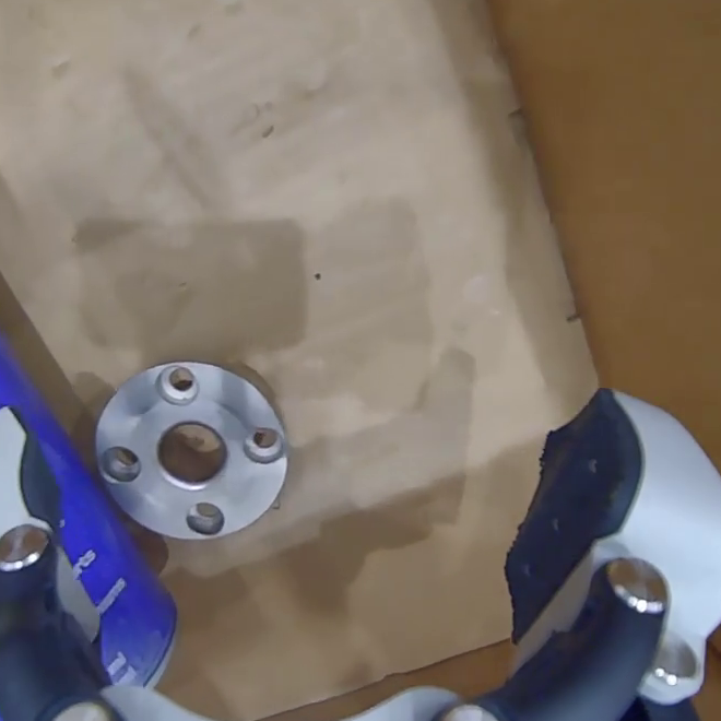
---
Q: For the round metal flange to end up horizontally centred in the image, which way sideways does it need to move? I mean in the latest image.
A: right
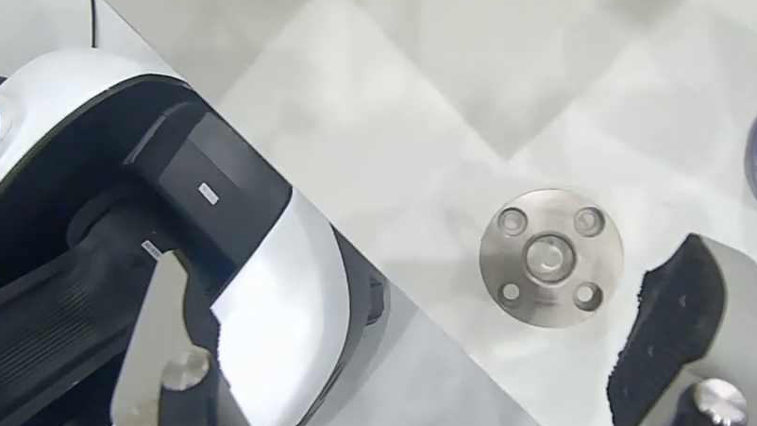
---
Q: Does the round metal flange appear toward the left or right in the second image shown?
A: right
